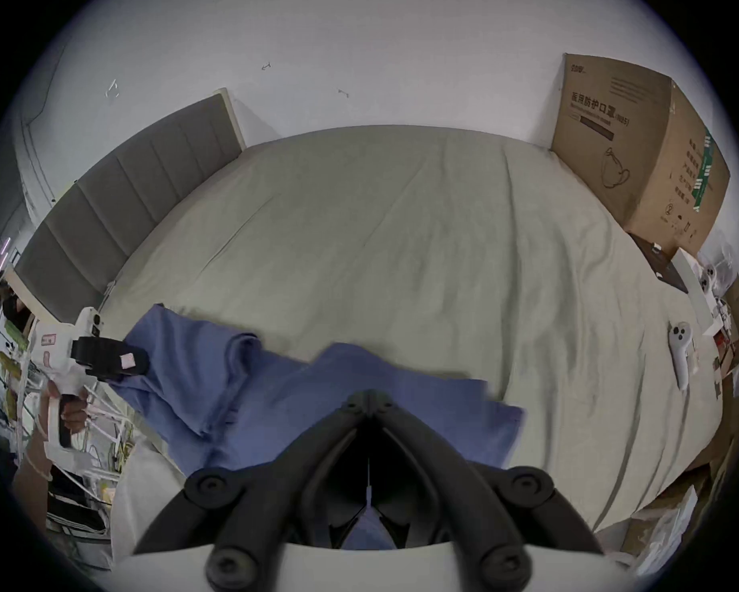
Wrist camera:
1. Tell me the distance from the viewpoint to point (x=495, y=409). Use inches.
6.3 in or so.
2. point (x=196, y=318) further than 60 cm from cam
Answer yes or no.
No.
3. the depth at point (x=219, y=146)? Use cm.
The camera is 76.4 cm from point (x=219, y=146).
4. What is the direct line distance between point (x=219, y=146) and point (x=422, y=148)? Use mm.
roughly 922 mm
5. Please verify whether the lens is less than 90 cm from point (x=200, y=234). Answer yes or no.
Yes.
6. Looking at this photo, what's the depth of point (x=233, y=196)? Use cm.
Estimated at 51.0 cm.
